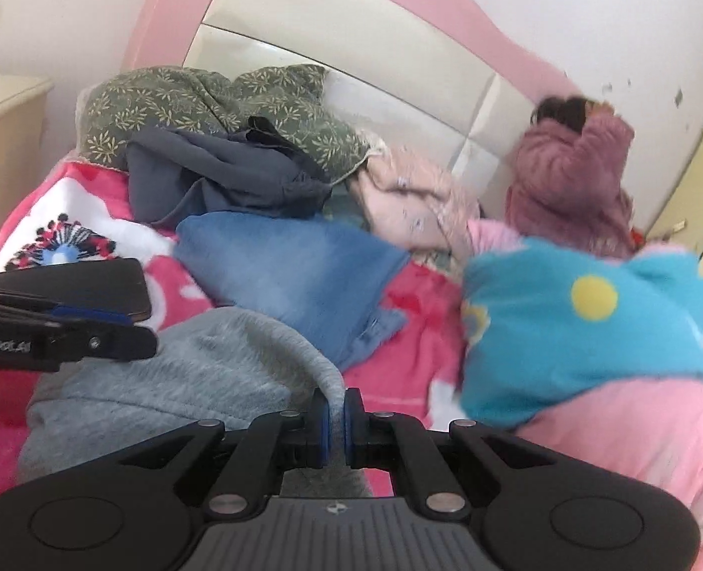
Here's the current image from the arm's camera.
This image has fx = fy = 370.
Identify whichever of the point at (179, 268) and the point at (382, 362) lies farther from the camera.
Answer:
point at (382, 362)
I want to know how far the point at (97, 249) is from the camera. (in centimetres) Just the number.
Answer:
29.1
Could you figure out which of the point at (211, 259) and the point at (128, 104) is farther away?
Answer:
point at (128, 104)
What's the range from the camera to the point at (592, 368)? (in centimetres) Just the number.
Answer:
30.9
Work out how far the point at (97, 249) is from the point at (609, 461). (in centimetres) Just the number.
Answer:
51.4
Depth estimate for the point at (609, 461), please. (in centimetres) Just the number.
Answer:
24.9
